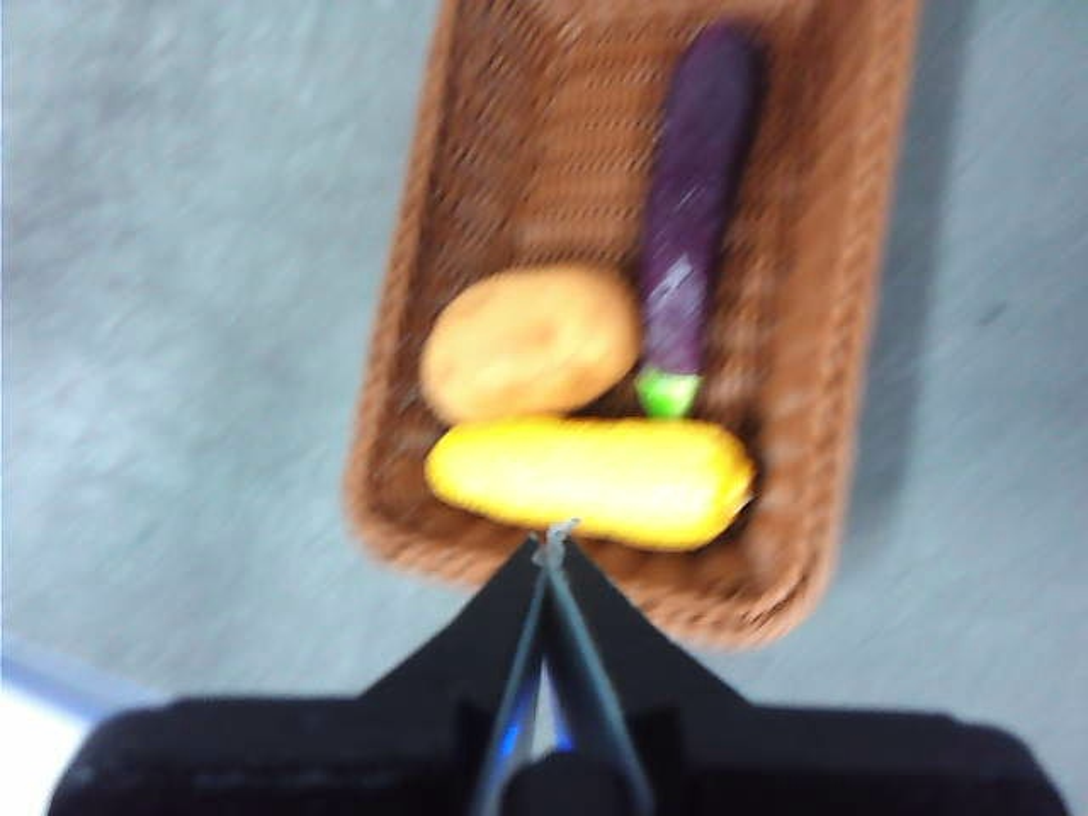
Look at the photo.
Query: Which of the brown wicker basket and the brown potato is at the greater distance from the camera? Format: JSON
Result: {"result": "brown wicker basket"}
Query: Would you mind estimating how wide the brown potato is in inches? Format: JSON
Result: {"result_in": 2.3}
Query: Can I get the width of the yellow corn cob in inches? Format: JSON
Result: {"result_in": 1.8}
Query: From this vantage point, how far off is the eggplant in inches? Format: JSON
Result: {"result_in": 12.1}
